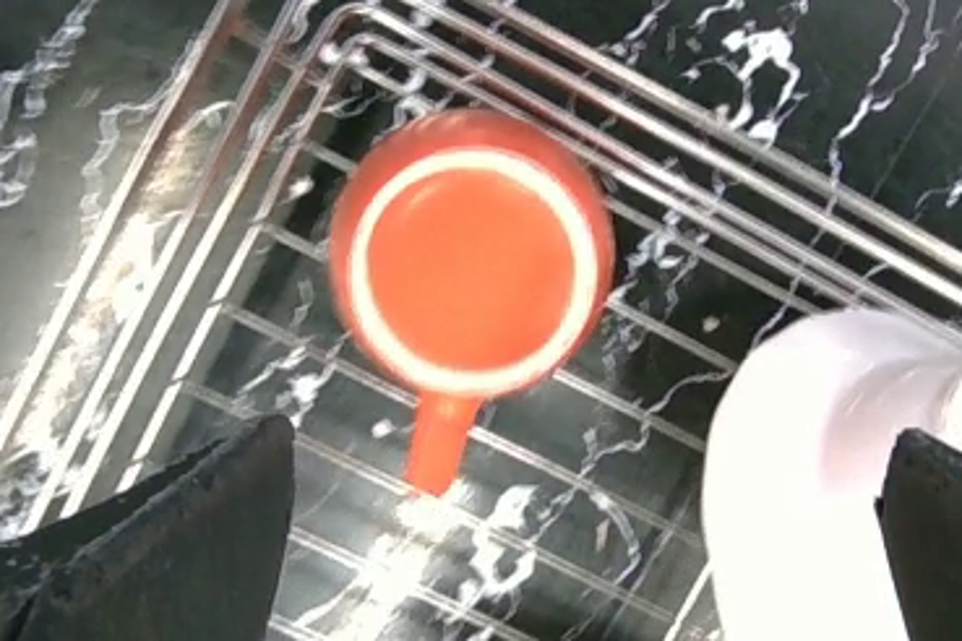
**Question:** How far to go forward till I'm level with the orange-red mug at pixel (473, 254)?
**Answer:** Roughly 3 in

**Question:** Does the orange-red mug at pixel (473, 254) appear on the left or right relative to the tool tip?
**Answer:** Left

